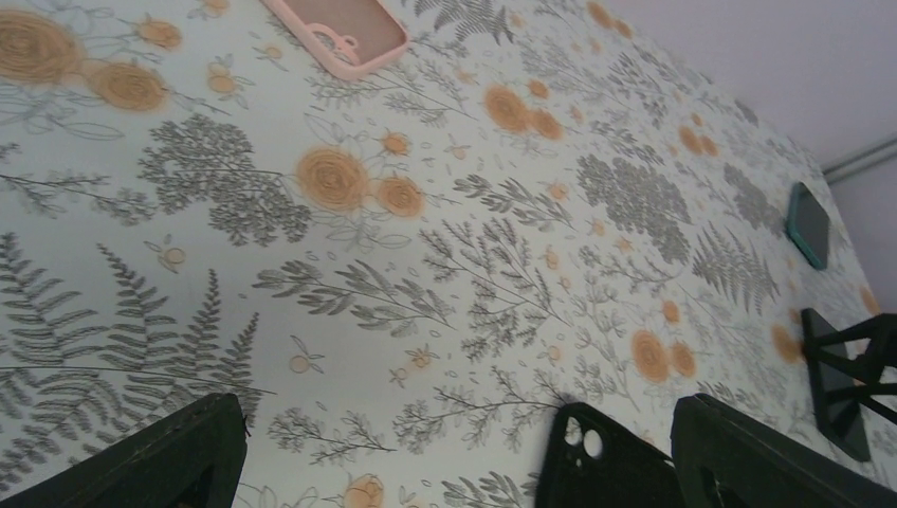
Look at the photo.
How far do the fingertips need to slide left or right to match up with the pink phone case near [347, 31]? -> Left: 74 mm
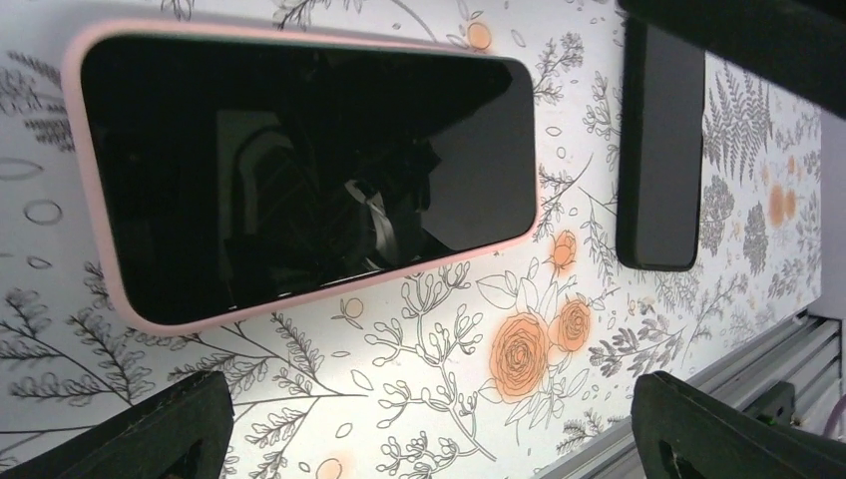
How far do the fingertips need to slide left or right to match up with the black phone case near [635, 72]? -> Right: 112 mm
